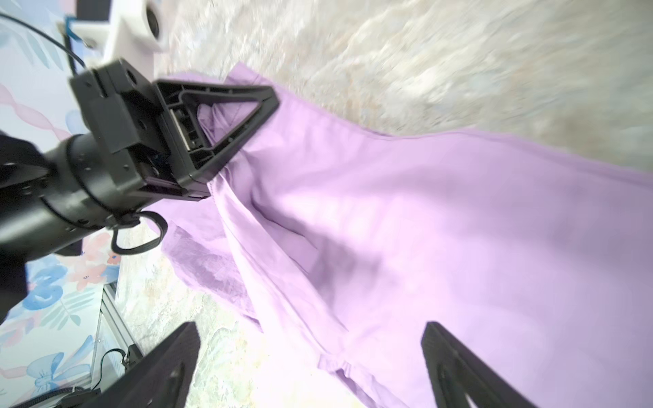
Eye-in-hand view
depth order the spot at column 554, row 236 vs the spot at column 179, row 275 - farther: The spot at column 179, row 275.
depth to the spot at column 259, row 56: 0.310 m.
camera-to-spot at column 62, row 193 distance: 0.137 m.
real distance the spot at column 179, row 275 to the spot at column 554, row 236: 0.374 m.
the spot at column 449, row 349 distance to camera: 0.077 m.
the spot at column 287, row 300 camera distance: 0.163 m.
